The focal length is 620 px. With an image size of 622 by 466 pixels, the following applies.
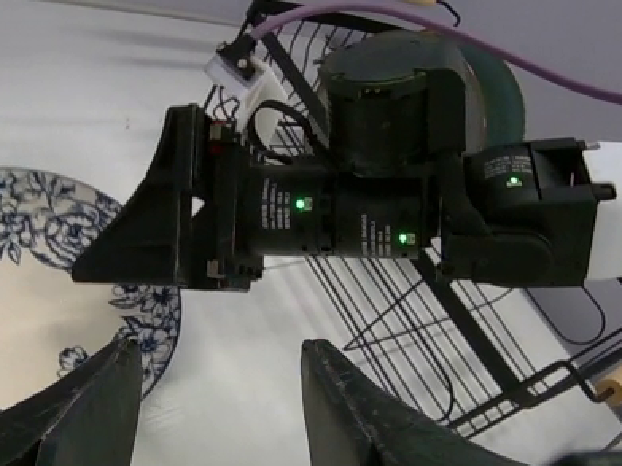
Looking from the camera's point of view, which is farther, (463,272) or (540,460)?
(540,460)

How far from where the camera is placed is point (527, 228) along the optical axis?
0.334 meters

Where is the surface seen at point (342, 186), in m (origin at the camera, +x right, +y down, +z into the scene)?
(0.016, -0.025, 0.346)

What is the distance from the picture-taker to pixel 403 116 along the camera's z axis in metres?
0.314

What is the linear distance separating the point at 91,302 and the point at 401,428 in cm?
37.0

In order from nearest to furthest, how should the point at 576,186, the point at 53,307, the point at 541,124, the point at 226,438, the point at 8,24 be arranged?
the point at 576,186 → the point at 53,307 → the point at 226,438 → the point at 8,24 → the point at 541,124

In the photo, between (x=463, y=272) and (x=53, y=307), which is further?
(x=53, y=307)

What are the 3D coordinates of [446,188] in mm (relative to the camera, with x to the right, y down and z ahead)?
(68, -22, 329)

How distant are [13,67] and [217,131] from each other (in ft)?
1.106

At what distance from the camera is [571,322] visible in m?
0.874

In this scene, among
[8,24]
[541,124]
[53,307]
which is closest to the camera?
[53,307]

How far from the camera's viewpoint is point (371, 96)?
307 millimetres

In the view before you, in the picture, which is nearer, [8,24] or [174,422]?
[174,422]

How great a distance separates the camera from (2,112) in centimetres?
52.9

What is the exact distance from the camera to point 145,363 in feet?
1.267

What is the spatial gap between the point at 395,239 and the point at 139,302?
189 millimetres

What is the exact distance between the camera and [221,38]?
0.838 m

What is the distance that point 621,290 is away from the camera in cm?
83.1

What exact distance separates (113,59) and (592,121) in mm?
593

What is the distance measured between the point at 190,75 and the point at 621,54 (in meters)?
0.519

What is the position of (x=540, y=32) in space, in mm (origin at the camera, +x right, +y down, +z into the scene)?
(295, -259, 867)

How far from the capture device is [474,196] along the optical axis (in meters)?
0.339

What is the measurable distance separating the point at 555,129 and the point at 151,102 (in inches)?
20.89
